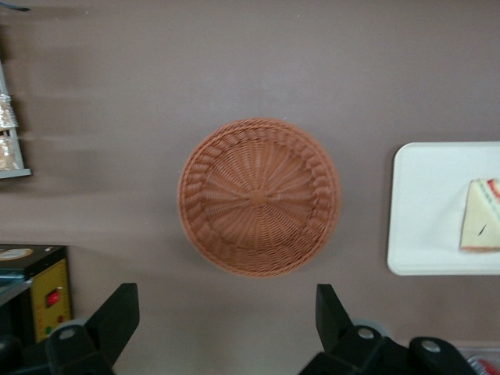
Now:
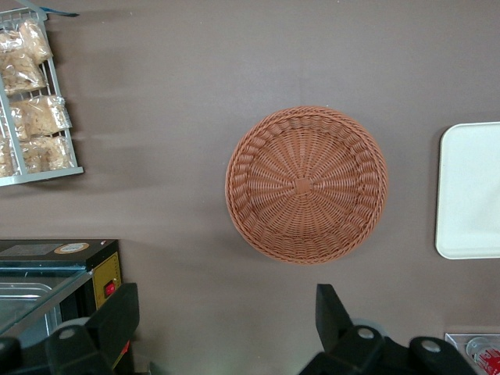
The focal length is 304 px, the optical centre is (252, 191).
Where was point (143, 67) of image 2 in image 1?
[98, 69]
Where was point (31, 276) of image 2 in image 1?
out of view
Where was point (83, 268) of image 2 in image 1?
[21, 276]
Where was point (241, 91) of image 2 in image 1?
[198, 99]
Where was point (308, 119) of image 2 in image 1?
[263, 131]
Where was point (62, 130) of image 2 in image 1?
[7, 130]
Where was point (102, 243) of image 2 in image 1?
[47, 249]
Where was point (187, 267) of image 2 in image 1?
[139, 276]
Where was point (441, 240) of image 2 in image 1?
[393, 256]
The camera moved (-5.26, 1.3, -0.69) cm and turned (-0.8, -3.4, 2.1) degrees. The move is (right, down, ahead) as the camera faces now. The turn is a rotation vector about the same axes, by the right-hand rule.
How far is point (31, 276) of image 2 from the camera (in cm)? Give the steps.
Same point in image 1: out of view, so can't triangulate
Depth by eye ≈ 53.8 cm
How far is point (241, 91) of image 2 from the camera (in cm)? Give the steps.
Same point in image 1: (198, 99)
Lens distortion: small
With the camera's turn undone = (198, 99) rotated by (0.8, 3.4, -2.1) degrees = (213, 97)
Disparity in x = 213 − 241 = -28 px
Pixels from centre = 213 − 252 = -39 px
Depth = (focal length × move right − pixels from centre × move ahead) / disparity = (304 × (-5.26) − (-39) × (-0.69)) / (-28) = (-1599.04 − 26.91) / (-28) = -1625.95 / (-28) = 58.1 cm
